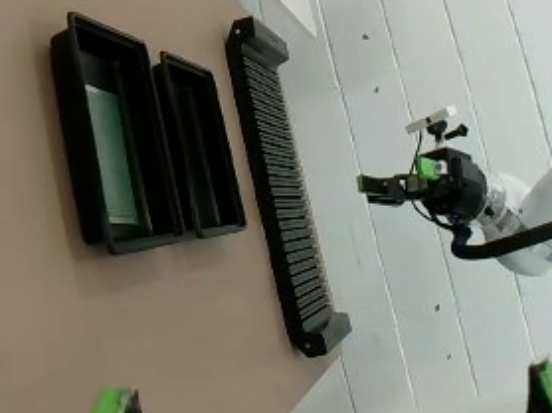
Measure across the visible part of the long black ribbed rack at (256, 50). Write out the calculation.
Actual span ≈ 46.8 cm
Edge pixels: (247, 18), (324, 353)
Span in the image = √((324 - 247)² + (353 - 18)²) = 344 px
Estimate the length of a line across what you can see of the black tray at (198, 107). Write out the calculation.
Actual span ≈ 18.9 cm
Edge pixels: (181, 60), (218, 234)
Span in the image = √((218 - 181)² + (234 - 60)²) = 178 px
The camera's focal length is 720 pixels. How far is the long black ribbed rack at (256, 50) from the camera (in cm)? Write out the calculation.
Depth = focal length × actual span / span in the image = 720 × 46.8 / 344 = 98.0 cm
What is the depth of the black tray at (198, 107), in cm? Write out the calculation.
Depth = focal length × actual span / span in the image = 720 × 18.9 / 178 = 76.4 cm
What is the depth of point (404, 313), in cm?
209.3
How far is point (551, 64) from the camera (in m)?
2.06
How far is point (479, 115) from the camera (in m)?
2.09
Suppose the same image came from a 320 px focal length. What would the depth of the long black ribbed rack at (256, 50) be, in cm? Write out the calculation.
Depth = focal length × actual span / span in the image = 320 × 46.8 / 344 = 43.5 cm
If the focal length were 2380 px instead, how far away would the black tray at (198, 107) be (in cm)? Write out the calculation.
Depth = focal length × actual span / span in the image = 2380 × 18.9 / 178 = 252.7 cm
